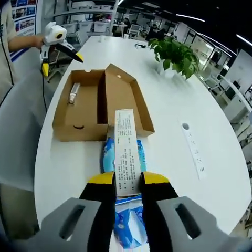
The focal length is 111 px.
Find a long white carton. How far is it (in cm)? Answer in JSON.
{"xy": [125, 152], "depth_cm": 12.4}
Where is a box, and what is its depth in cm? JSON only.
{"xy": [100, 105], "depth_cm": 42.2}
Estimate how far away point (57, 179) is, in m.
0.238
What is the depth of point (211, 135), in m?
0.473
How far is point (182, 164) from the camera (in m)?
0.350
